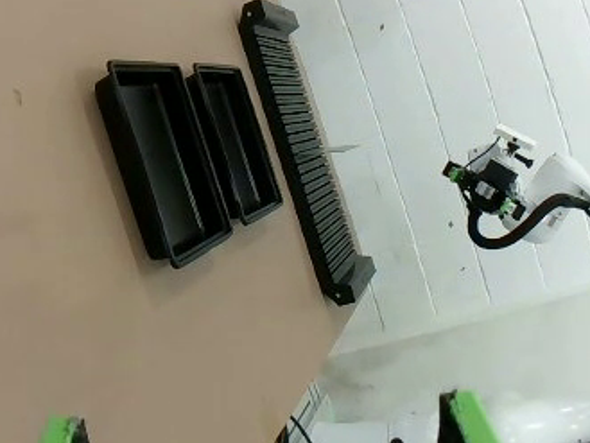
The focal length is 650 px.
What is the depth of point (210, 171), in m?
0.673
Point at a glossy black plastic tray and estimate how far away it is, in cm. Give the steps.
Pixel: (128, 106)
Edge pixels: (132, 62), (195, 259)
Apparent span = sqrt((195 - 132)**2 + (259 - 62)**2) = 207 px
True span ~ 18.9 cm
Distance from the camera = focal length * true span / apparent span = 650 * 18.9 / 207 = 59.3 cm
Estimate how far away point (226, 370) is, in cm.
63.9
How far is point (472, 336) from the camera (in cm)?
209.6
